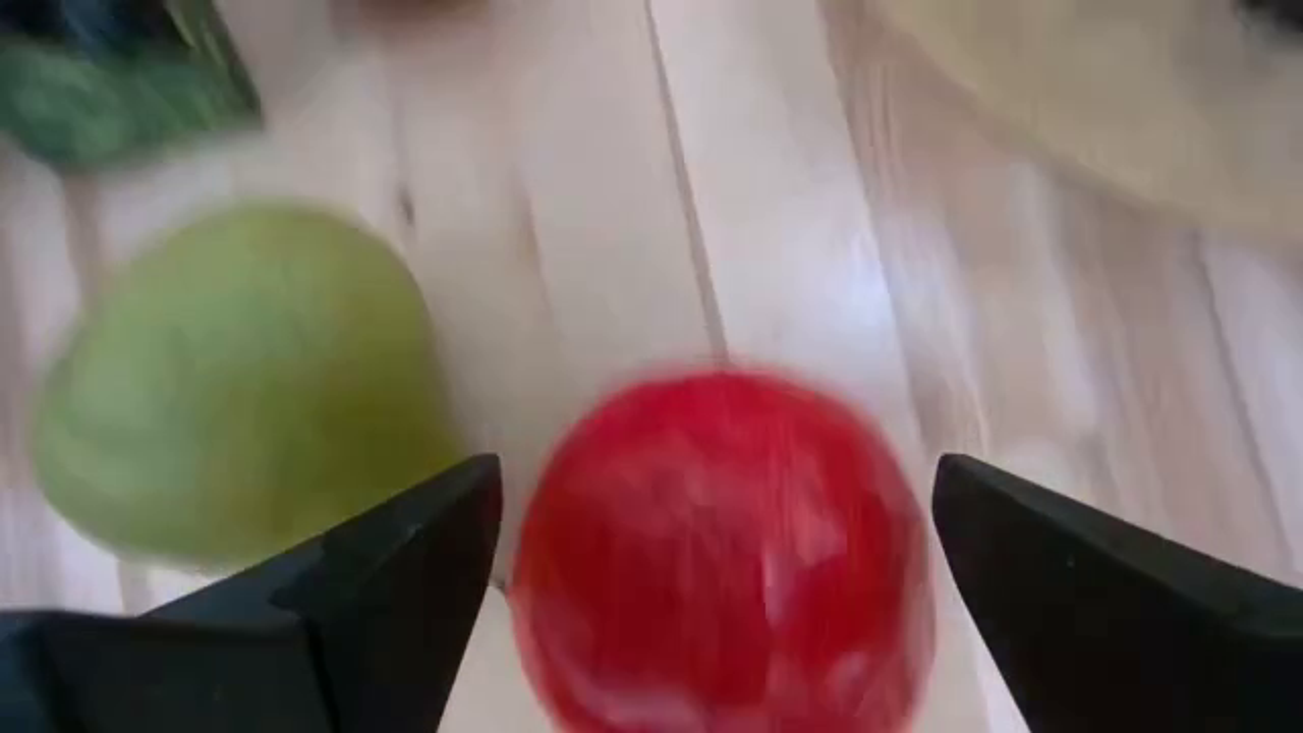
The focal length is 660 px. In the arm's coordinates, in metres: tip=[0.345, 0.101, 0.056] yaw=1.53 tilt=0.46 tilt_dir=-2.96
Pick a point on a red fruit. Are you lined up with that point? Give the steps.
Red fruit: at (725, 550)
Where the gripper would land: (724, 483)
Offset right in the picture ≈ 0.000 m
Offset up in the picture ≈ -0.011 m
Picture right, in the arm's axes = (cos(yaw), sin(yaw)) = (cos(1.53), sin(1.53)) = (0.041, 0.999)
Picture up, in the arm's axes = (-sin(yaw), cos(yaw)) = (-0.999, 0.041)
Move = offset right × picture right + offset up × picture up = 0.000 × (0.041, 0.999) + (-0.011) × (-0.999, 0.041) = (0.011, 0.000) m
New position = tip + move = (0.345, 0.101) + (0.011, 0.000) = (0.356, 0.101) m
Distance to move = √(0.011² + 0.000²) = 0.011 m
Lined up (within 0.02 m)? 0.011 < 0.02, so yes
